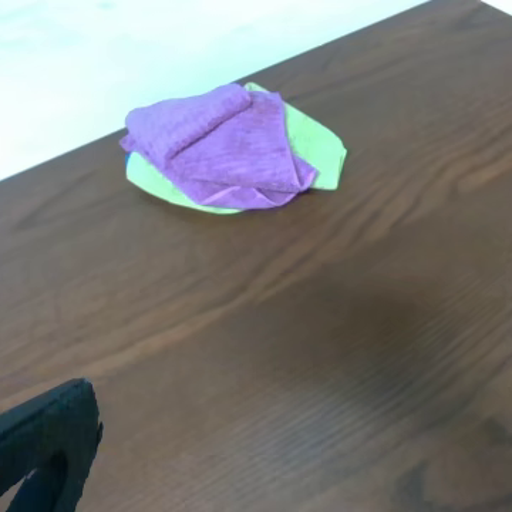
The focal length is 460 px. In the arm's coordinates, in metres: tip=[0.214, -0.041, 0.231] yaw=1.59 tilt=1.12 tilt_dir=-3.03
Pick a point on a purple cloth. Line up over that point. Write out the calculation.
Purple cloth: at (209, 137)
Going straight down, the gripper lands: below the picture
Offset right in the picture ≈ -0.141 m
Offset up in the picture ≈ 0.340 m
Picture right, in the arm's axes = (cos(yaw), sin(yaw)) = (cos(1.59), sin(1.59)) = (-0.019, 1.000)
Picture up, in the arm's axes = (-sin(yaw), cos(yaw)) = (-1.000, -0.019)
Move = offset right × picture right + offset up × picture up = -0.141 × (-0.019, 1.000) + 0.340 × (-1.000, -0.019) = (-0.337, -0.147) m
New position = tip + move = (0.214, -0.041) + (-0.337, -0.147) = (-0.123, -0.188) m
Length of the move = √((-0.337)² + (-0.147)²) = 0.368 m
Lined up to begin with (within 0.02 m)? 0.368 ≥ 0.02, so no
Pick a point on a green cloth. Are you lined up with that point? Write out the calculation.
Green cloth: at (316, 144)
Going straight down, the gripper lands: below the picture
Offset right in the picture ≈ -0.042 m
Offset up in the picture ≈ 0.363 m
Picture right, in the arm's axes = (cos(yaw), sin(yaw)) = (cos(1.59), sin(1.59)) = (-0.019, 1.000)
Picture up, in the arm's axes = (-sin(yaw), cos(yaw)) = (-1.000, -0.019)
Move = offset right × picture right + offset up × picture up = -0.042 × (-0.019, 1.000) + 0.363 × (-1.000, -0.019) = (-0.362, -0.049) m
New position = tip + move = (0.214, -0.041) + (-0.362, -0.049) = (-0.148, -0.090) m
Length of the move = √((-0.362)² + (-0.049)²) = 0.365 m
Lined up (within 0.02 m)? 0.365 ≥ 0.02, so no
